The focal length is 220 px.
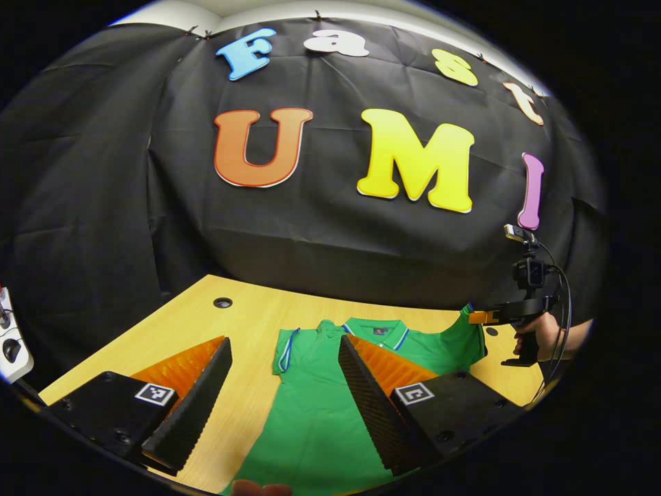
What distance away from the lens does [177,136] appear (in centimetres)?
48.7

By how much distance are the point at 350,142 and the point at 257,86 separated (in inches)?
14.92

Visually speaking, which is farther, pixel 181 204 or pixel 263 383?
pixel 181 204

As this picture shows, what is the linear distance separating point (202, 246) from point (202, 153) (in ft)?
1.125

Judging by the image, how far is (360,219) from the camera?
0.570 metres

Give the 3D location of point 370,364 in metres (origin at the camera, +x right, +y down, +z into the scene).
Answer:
(0.026, 0.073, 0.107)

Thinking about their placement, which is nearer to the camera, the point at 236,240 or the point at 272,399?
the point at 272,399

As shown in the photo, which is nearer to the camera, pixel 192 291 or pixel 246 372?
pixel 246 372

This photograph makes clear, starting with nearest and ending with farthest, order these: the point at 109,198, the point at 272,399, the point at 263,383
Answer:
the point at 272,399 → the point at 263,383 → the point at 109,198

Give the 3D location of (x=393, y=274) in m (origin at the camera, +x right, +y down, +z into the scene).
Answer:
(0.180, 0.083, 0.603)

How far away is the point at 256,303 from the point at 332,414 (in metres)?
0.371

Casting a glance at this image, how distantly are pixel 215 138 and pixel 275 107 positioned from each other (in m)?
0.215

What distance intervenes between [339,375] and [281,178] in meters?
0.537

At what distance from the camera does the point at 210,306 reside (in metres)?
0.462

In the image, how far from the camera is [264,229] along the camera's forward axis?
0.590 m

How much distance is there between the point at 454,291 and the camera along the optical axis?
611 millimetres

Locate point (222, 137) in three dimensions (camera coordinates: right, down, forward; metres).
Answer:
(-0.304, -0.383, 0.525)

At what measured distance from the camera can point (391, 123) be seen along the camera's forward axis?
1.638 ft

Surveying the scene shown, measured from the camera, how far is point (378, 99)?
48.8 cm

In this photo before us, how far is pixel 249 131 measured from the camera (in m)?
0.525

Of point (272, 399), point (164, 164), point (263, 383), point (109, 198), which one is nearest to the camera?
point (272, 399)

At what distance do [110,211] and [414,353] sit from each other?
885mm

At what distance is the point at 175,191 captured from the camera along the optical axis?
535mm
